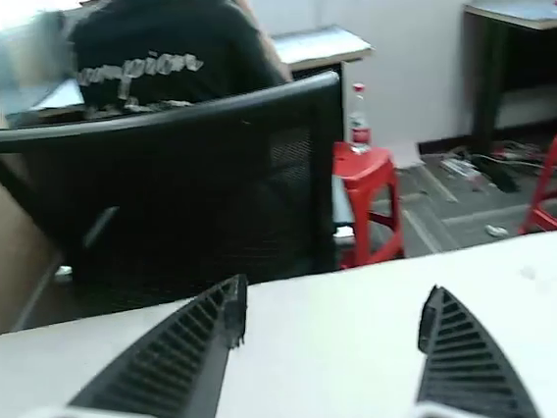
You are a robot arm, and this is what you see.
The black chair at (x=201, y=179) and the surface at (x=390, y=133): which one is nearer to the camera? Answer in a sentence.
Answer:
For the black chair at (x=201, y=179) versus the surface at (x=390, y=133), closer to the camera is the black chair at (x=201, y=179).
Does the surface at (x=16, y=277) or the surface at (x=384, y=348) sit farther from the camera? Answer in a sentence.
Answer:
In terms of distance to the camera, between the surface at (x=16, y=277) and the surface at (x=384, y=348) the larger belongs to the surface at (x=16, y=277).
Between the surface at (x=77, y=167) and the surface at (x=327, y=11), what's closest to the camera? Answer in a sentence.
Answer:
Checking the surface at (x=77, y=167) against the surface at (x=327, y=11), the one with less depth is the surface at (x=77, y=167).
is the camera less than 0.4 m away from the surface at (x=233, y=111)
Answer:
no
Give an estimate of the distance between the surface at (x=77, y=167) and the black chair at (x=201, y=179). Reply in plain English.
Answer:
Straight-line distance, the surface at (x=77, y=167) to the black chair at (x=201, y=179): 0.166 m.
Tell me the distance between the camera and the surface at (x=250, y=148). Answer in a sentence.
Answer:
From the viewpoint of this photo, the surface at (x=250, y=148) is 0.611 m away.
